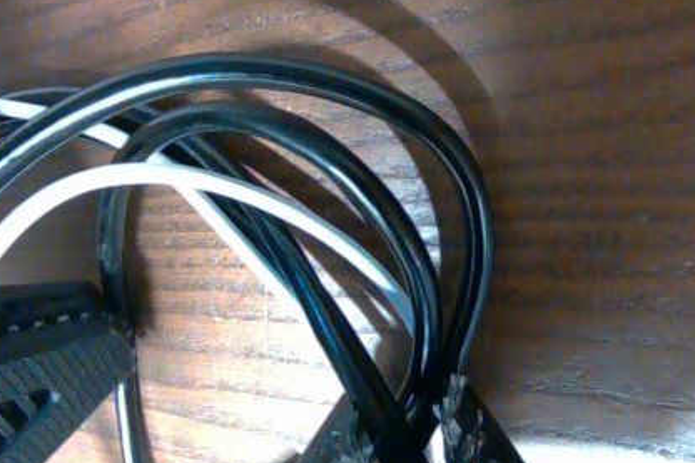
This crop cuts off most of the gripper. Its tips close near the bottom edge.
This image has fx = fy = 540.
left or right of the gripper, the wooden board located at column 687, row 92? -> Right
